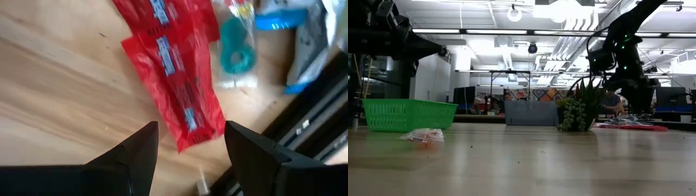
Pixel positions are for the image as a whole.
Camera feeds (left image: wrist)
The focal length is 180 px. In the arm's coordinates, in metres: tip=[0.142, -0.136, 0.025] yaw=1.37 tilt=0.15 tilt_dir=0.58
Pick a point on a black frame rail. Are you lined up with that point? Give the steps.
Black frame rail: pixel (304, 135)
Going straight down, the gripper lands at: (188, 108)
Gap right in the picture ≈ 0.111 m
Gap up in the picture ≈ -0.038 m
Picture right, in the arm's axes = (cos(yaw), sin(yaw)) = (cos(1.37), sin(1.37)) = (0.199, 0.980)
Picture up, in the arm's axes = (-sin(yaw), cos(yaw)) = (-0.980, 0.199)
Move = gap right × picture right + gap up × picture up = 0.111 × (0.199, 0.980) + (-0.038) × (-0.980, 0.199) = (0.059, 0.101) m
Target = tip + move = (0.142, -0.136) + (0.059, 0.101) = (0.201, -0.035) m
Length of the move = √(0.059² + 0.101²) = 0.117 m
Lined up (within 0.02 m)? 0.117 ≥ 0.02, so no
